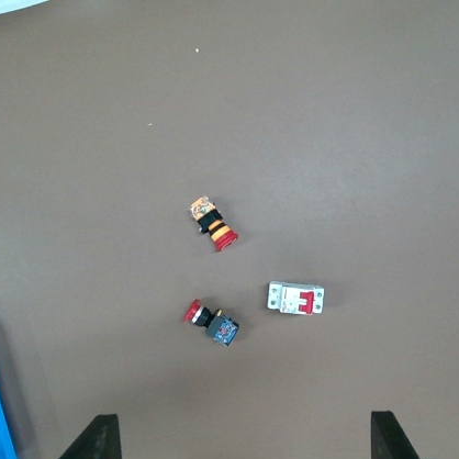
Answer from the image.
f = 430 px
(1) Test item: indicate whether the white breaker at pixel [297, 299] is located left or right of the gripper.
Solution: right
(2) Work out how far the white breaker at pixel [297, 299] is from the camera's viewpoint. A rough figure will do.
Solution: 23 in
